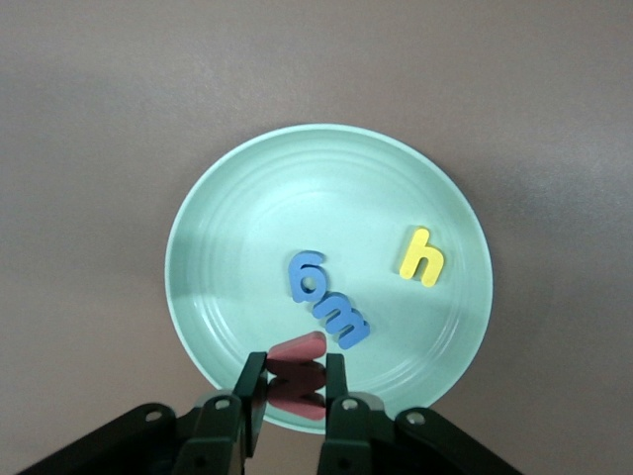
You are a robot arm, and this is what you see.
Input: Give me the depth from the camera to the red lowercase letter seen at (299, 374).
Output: 14.6 cm
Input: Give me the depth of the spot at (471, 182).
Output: 23.4 cm
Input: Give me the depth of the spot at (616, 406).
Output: 25.7 cm
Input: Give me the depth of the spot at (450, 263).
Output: 23.7 cm
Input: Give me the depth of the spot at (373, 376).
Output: 26.3 cm
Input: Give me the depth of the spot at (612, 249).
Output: 23.4 cm
